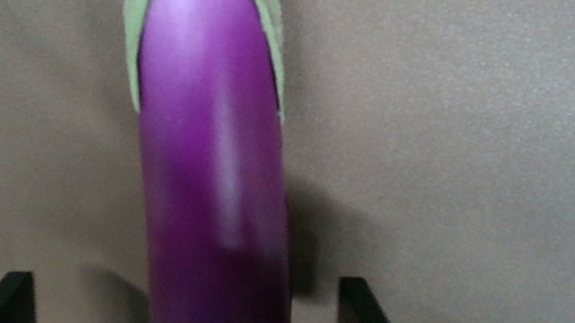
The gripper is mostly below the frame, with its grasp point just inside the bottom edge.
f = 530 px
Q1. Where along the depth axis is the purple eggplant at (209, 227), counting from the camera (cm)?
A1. 12 centimetres

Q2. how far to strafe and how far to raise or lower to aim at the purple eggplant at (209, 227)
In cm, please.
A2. 1 centimetre right / 4 centimetres up

